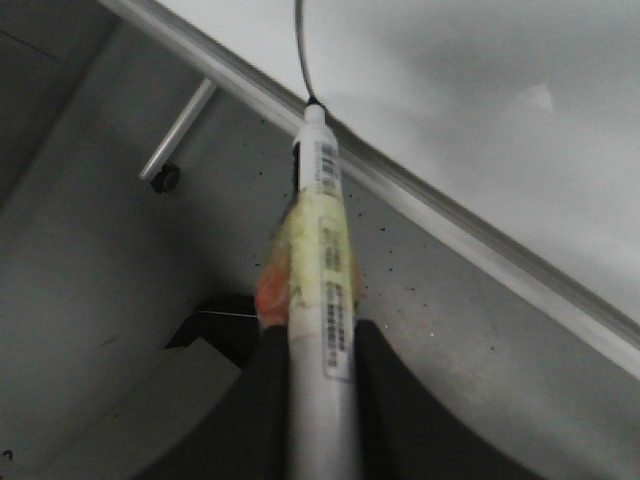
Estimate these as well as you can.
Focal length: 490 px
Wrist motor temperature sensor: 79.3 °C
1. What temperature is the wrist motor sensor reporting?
The wrist motor sensor is reporting 79.3 °C.
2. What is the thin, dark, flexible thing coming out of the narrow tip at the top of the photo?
It looks like a thin cable or cord.
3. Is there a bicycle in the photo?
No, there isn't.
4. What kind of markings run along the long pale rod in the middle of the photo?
Dark printed blocks, like small tags or codes
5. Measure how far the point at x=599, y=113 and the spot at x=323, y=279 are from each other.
7 centimetres
